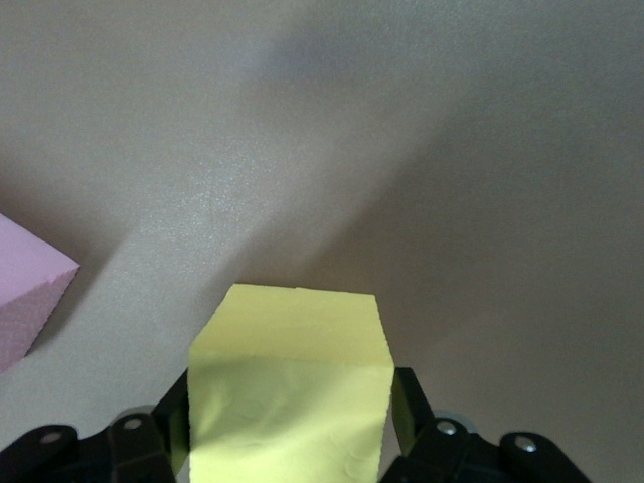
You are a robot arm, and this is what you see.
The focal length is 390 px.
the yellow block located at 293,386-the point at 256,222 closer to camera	yellow block located at 293,386
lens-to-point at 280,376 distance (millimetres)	117
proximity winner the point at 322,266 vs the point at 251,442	point at 251,442
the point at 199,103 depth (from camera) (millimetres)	155
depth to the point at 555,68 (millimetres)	151
